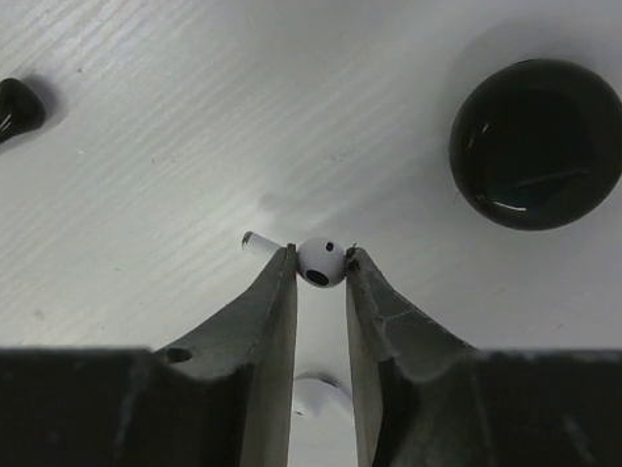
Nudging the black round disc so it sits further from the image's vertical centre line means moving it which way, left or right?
Right.
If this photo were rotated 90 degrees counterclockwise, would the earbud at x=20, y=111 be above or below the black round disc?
Below.
